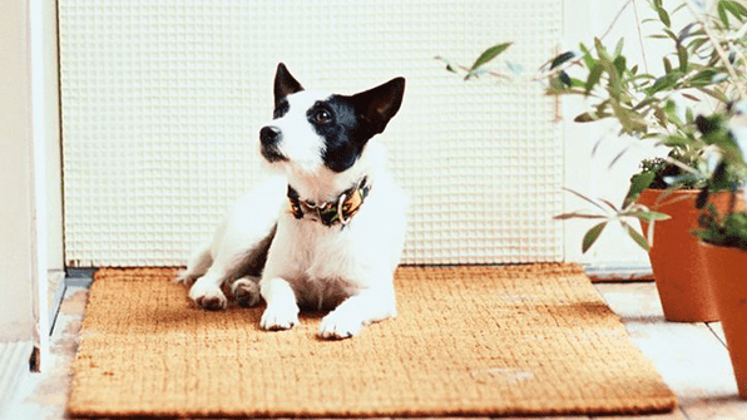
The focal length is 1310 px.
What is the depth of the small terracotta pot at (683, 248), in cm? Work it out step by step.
Endpoints: (690, 189), (690, 322)
Physical span ≈ 26.9 cm
Apparent span = 322 - 189 = 133 px
Distance = focal length * physical span / apparent span = 1310 * 26.9 / 133 = 265.0 cm
